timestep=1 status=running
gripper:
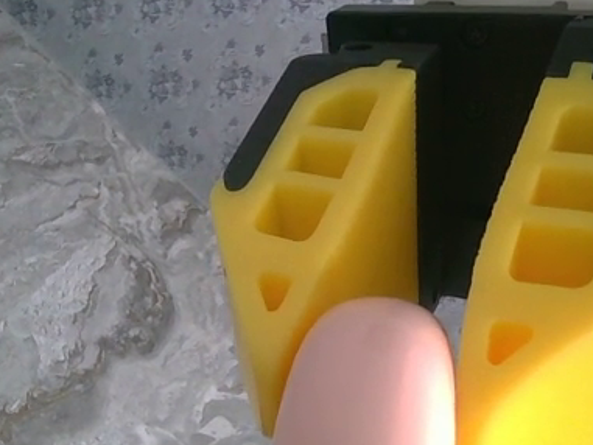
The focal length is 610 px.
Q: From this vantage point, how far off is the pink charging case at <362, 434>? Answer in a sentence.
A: That's 0.056m.
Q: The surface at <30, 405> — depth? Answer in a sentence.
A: It's 0.410m away.
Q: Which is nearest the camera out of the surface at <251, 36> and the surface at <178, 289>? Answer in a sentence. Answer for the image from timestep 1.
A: That would be the surface at <178, 289>.
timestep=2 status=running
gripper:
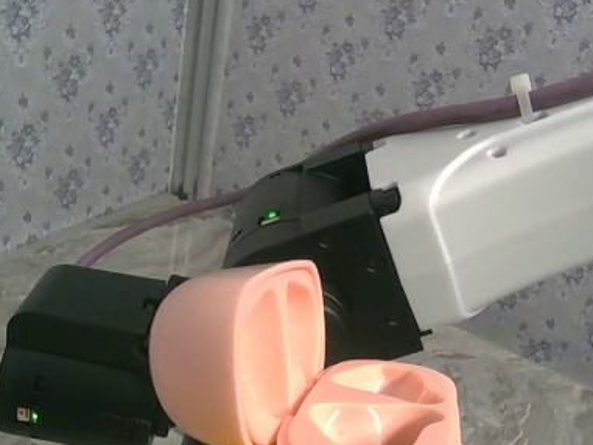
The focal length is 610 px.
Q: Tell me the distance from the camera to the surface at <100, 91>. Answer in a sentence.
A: Its depth is about 0.717m.
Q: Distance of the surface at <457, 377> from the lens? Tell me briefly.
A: Maybe 0.599m.
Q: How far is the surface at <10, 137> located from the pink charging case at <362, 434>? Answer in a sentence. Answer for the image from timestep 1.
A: I'd say 0.572m.
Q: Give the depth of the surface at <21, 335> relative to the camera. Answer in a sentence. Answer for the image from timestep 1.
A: The depth is 0.440m.
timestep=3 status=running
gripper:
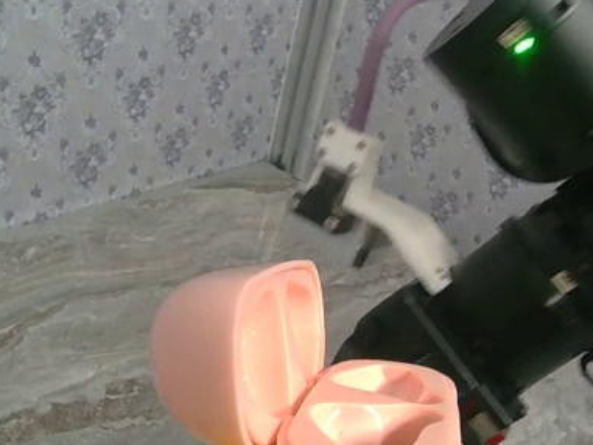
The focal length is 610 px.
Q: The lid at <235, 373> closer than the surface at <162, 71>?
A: yes
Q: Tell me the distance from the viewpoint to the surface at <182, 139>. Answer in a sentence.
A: I'd say 0.736m.
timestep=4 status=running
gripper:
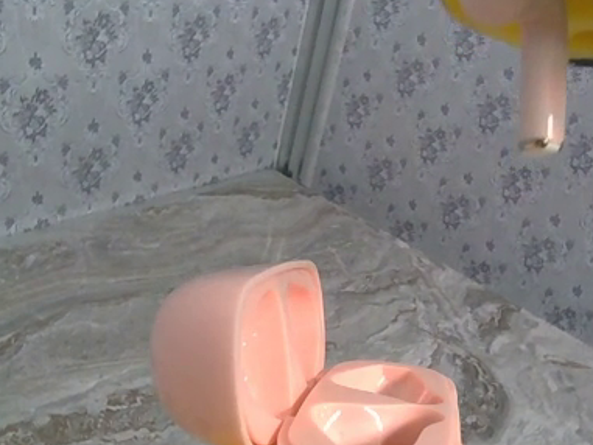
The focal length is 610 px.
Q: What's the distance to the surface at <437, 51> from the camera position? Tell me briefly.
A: Around 0.719m.
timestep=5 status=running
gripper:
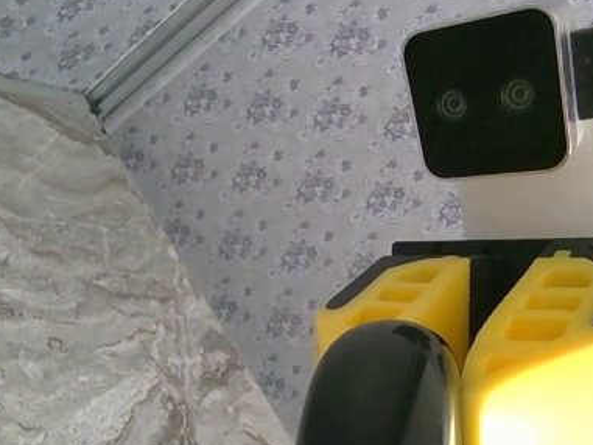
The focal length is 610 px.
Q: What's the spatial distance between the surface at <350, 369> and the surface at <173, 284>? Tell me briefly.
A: Somewhere around 0.614m.
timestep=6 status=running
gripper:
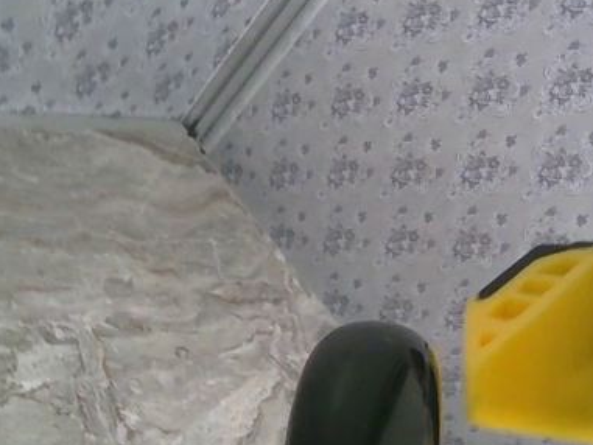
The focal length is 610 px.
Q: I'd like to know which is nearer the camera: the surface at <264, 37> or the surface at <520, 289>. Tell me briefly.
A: The surface at <520, 289>, by the look of it.
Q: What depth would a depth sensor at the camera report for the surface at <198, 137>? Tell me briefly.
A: Roughly 0.855m from the viewpoint.
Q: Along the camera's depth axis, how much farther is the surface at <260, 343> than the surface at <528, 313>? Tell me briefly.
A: Something like 0.457m.
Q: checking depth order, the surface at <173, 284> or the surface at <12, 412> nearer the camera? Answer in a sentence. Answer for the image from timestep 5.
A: The surface at <12, 412> is closest.
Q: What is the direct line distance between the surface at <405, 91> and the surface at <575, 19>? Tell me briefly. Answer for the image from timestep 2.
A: Looks like 0.193m.
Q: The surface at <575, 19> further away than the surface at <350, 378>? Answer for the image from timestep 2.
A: yes
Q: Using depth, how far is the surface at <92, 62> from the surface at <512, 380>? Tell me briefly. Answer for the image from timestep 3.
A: Somewhere around 0.515m.
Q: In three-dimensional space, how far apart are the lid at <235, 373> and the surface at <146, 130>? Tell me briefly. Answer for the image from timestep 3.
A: About 0.655m, straight-line.
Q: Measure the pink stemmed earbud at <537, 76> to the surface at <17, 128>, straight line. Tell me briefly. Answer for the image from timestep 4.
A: Close to 0.544m.
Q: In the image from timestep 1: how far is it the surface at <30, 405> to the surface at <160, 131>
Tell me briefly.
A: About 0.414m.
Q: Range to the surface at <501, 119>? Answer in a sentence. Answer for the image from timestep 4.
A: It's 0.686m away.
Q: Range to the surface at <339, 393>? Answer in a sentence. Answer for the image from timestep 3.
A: I'd say 0.067m.
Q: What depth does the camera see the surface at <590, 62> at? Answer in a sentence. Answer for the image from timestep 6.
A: It's about 0.606m away.
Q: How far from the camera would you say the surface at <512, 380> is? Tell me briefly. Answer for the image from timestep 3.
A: Estimated at 0.203m.
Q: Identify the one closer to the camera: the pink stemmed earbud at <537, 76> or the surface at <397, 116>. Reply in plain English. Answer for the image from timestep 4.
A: The pink stemmed earbud at <537, 76>, by the look of it.
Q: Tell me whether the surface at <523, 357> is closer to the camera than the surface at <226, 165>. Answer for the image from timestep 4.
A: yes
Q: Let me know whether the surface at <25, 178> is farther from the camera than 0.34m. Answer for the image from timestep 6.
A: yes
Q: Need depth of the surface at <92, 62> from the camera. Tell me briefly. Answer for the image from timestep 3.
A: Maybe 0.597m.
